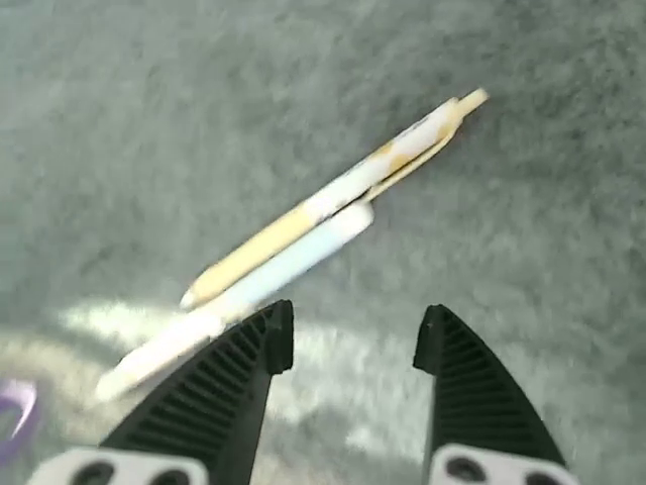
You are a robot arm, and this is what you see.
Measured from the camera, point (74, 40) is 20.3 centimeters away.
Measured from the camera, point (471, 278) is 18.0 centimeters away.
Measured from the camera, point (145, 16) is 19.7 centimeters away.
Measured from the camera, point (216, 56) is 19.3 centimeters away.
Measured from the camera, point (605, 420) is 17.5 centimeters away.
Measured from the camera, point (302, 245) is 18.6 centimeters away.
